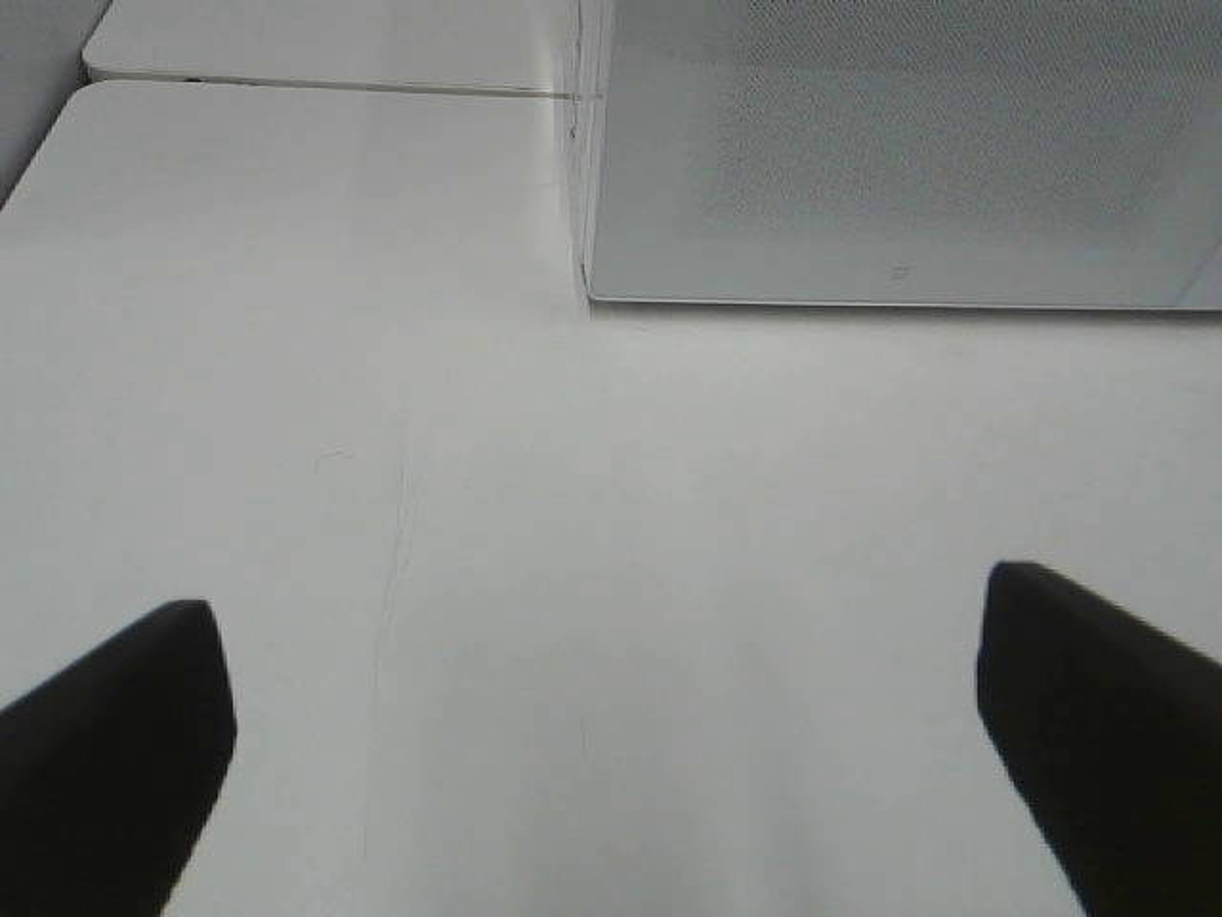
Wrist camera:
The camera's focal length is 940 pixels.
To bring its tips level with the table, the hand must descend 0.251 meters.
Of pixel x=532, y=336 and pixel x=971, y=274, pixel x=971, y=274 is higher.
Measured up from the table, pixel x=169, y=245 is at 0.000 meters.
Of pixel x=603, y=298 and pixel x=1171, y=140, pixel x=603, y=298 is lower.
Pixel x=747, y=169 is 0.106 meters above the table.
